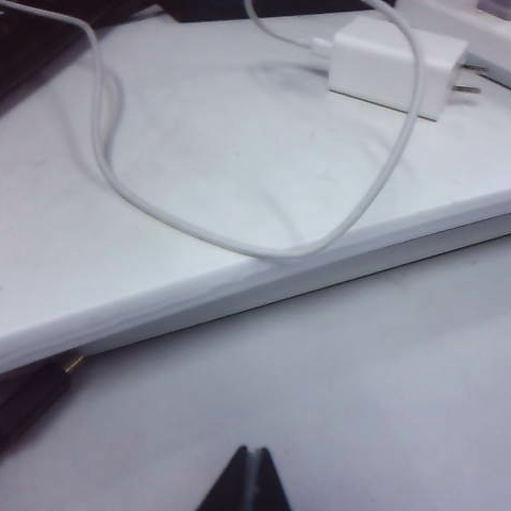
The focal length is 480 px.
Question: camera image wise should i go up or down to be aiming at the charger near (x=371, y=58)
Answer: up

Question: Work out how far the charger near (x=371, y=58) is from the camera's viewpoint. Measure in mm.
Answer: 254

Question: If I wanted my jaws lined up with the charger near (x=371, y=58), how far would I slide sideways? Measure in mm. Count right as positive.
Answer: 44

